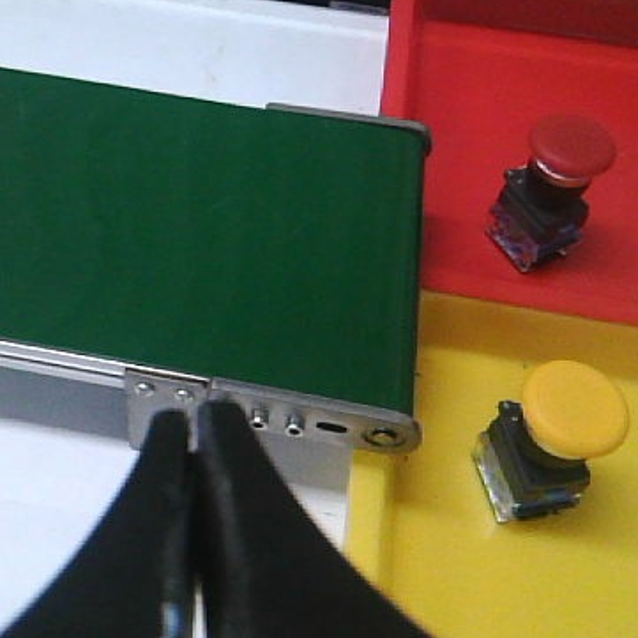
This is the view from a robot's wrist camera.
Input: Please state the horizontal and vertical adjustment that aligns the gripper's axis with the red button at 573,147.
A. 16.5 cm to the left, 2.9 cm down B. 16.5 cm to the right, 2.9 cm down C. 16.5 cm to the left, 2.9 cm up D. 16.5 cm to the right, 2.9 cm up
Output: B
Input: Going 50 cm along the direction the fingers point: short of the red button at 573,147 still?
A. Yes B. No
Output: B
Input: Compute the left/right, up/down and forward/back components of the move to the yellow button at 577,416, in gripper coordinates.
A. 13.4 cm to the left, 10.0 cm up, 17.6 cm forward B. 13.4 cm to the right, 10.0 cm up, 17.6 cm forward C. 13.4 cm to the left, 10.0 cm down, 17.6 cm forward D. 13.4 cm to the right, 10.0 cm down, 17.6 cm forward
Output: D
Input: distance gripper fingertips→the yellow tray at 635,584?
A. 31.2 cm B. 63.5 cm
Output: A
